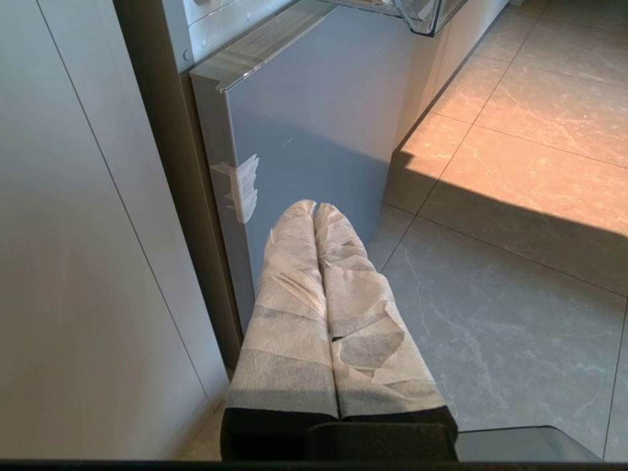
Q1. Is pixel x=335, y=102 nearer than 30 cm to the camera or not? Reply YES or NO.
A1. NO

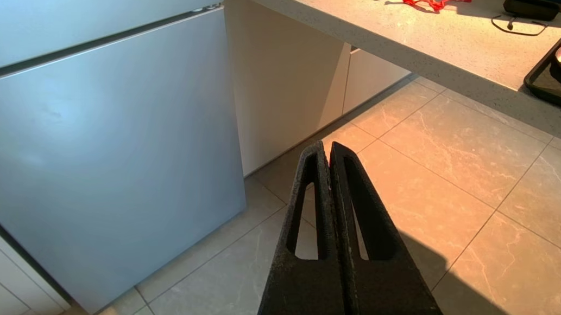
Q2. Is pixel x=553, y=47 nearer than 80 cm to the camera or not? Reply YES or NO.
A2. YES

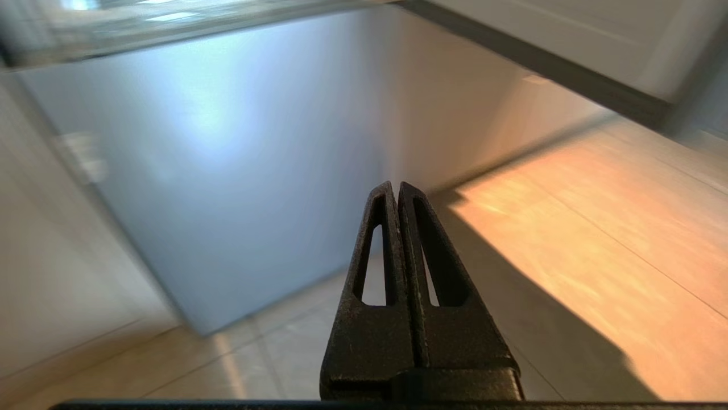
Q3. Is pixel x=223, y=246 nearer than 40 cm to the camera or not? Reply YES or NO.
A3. NO

